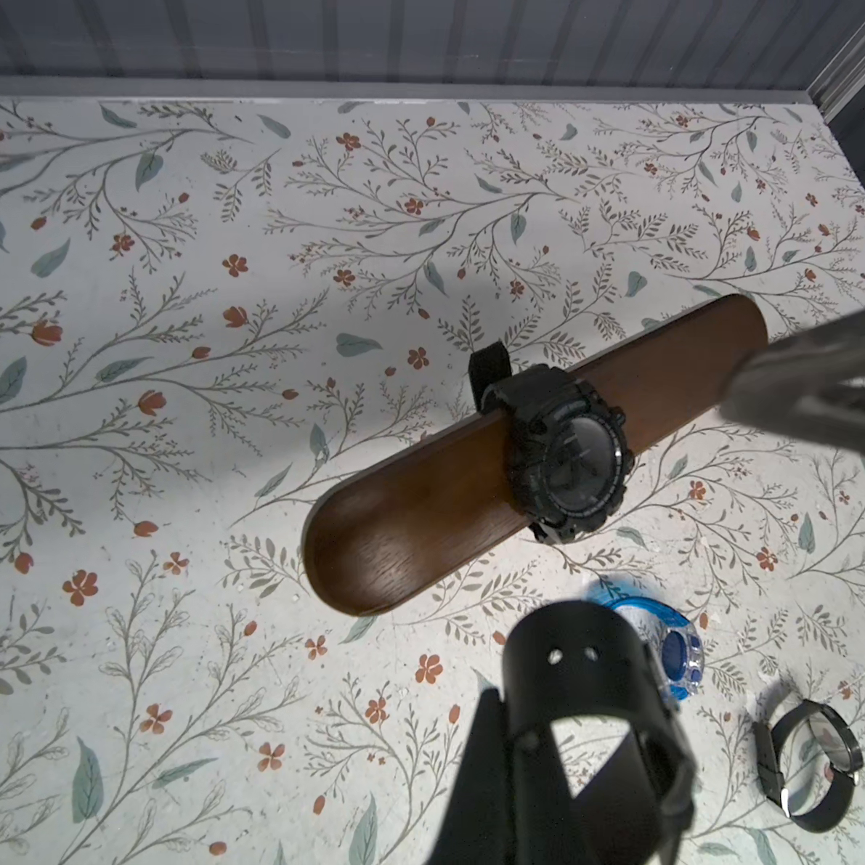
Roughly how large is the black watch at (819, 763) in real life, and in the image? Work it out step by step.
True span ≈ 6.8 cm
Endpoints: (762, 789), (859, 746)
Span in the image = √((859 - 762)² + (789 - 746)²) = 106 px
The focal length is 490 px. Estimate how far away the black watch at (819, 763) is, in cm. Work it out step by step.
Depth = focal length · true span / span in the image = 490 · 6.8 / 106 = 31.4 cm
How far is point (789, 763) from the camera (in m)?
0.344
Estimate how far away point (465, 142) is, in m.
0.444
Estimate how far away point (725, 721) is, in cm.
34.1
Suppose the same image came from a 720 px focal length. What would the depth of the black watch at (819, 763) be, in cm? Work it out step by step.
Depth = focal length · true span / span in the image = 720 · 6.8 / 106 = 46.2 cm
